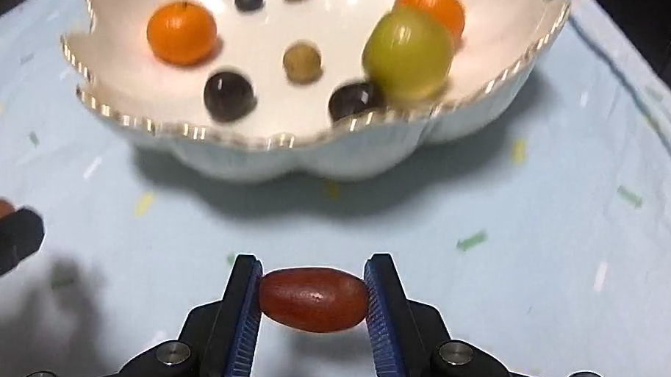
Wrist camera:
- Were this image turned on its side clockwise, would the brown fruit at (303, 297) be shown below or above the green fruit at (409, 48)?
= above
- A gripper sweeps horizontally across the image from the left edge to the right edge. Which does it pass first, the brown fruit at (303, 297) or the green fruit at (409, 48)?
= the brown fruit
